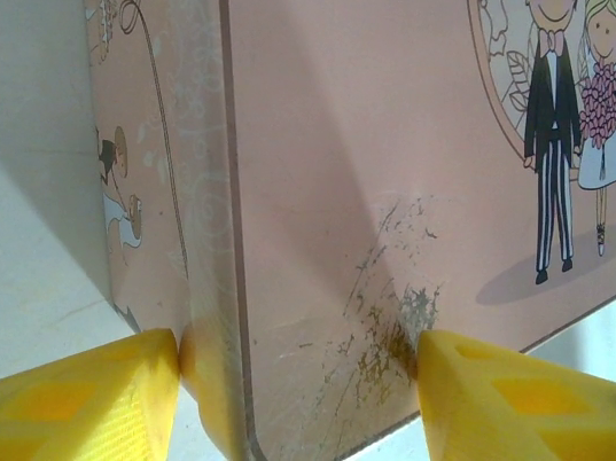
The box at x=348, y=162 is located 4.2 centimeters from the end effector's fingertips.
